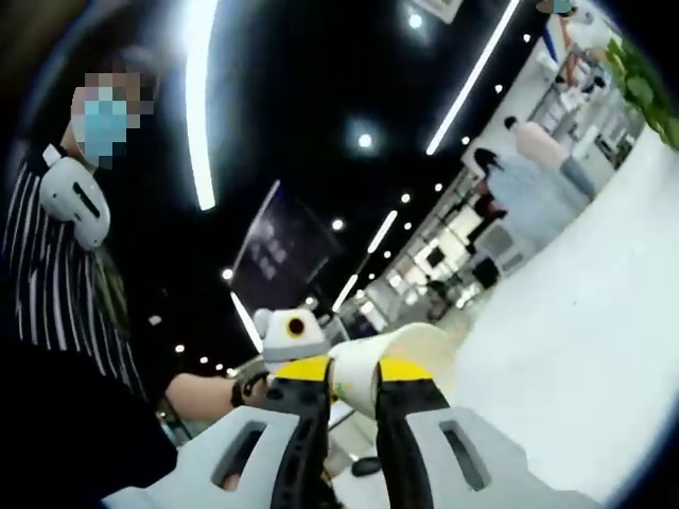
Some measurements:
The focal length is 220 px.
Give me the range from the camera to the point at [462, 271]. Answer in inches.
Approx. 196.0 inches.
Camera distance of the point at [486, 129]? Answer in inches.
Approx. 147.5 inches.
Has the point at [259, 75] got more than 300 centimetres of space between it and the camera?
No.
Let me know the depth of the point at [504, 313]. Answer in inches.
Approx. 26.9 inches.
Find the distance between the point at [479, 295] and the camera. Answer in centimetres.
Approx. 435.4 centimetres.
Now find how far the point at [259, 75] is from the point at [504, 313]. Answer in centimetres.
Approx. 238.4 centimetres.
